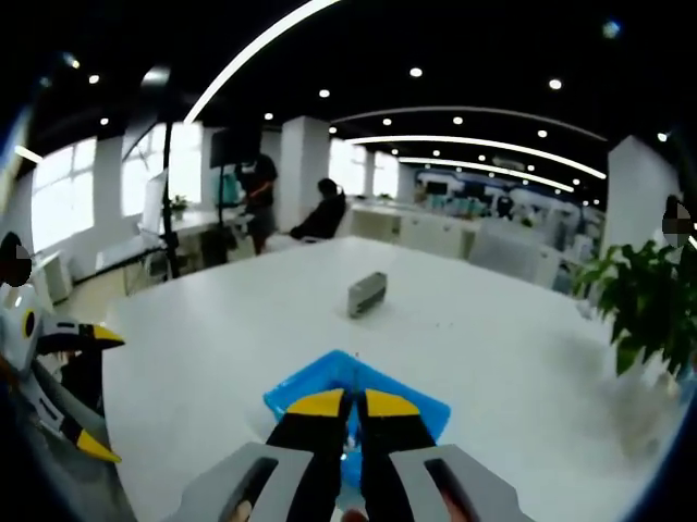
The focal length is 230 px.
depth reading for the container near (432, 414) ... 8.4 inches
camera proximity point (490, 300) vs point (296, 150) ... point (490, 300)
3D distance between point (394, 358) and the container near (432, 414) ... 6.0 inches
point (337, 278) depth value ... 26.3 inches
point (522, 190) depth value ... 146.0 inches
